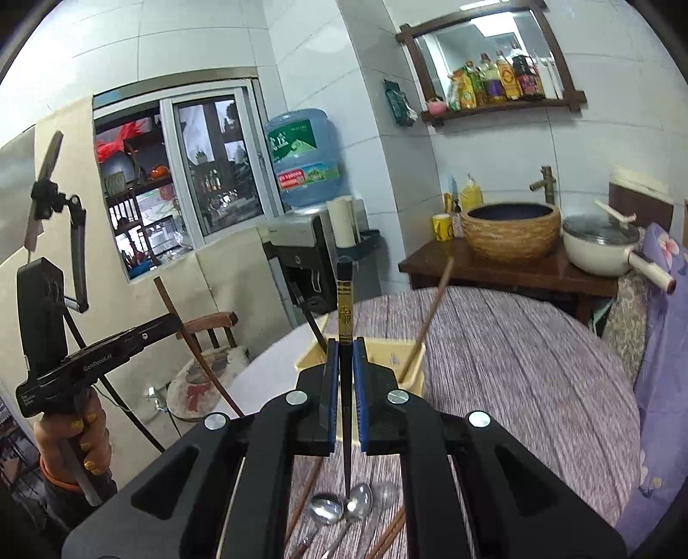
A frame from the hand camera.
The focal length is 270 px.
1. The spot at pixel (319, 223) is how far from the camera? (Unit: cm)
Estimated at 90.5 centimetres.
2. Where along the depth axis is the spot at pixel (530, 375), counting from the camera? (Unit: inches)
Roughly 13.3 inches.
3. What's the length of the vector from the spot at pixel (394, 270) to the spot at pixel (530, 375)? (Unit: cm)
Just about 78.5 centimetres.
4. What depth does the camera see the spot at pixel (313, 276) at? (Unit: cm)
Maybe 105.1 centimetres.
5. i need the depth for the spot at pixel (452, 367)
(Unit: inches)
16.7 inches.
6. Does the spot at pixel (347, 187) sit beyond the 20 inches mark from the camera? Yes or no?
Yes
